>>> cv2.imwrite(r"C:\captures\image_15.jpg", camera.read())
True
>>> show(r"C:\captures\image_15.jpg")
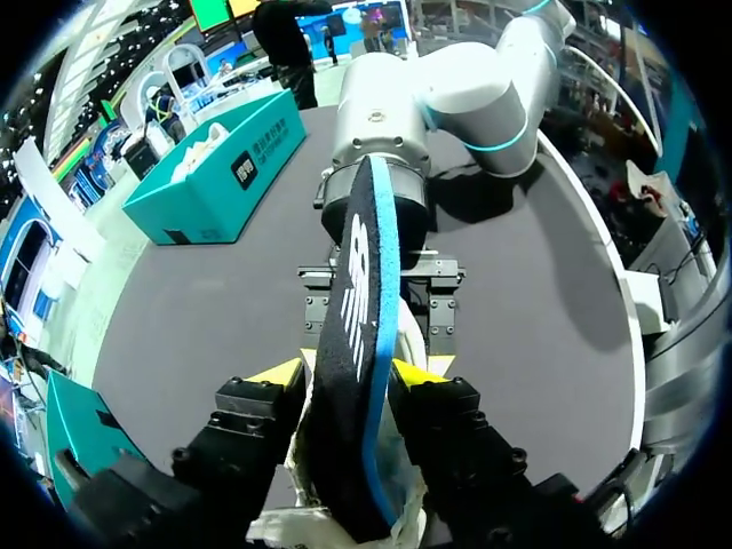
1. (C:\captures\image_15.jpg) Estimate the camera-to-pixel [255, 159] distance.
Its depth is about 14.7 inches.
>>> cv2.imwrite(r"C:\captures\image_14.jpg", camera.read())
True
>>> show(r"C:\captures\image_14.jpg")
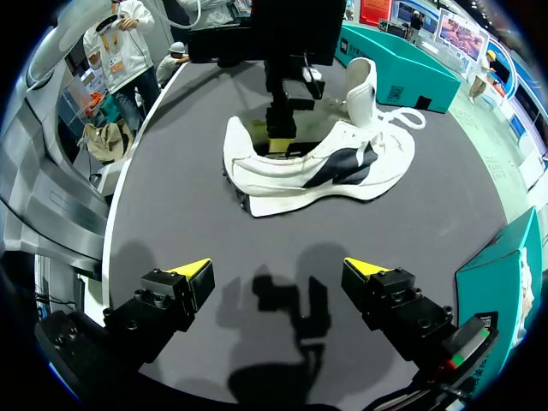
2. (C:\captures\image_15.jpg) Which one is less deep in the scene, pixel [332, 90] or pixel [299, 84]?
Looks like pixel [299, 84].
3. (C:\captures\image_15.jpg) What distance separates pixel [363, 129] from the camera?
Roughly 7.2 inches.
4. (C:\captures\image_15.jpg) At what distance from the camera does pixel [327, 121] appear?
It's roughly 23.0 inches from the lens.
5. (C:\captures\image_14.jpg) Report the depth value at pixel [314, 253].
Roughly 8.6 inches.
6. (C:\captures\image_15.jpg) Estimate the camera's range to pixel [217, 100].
Close to 128.1 inches.
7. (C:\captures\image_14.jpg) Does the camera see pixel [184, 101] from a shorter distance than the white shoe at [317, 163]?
Nope.
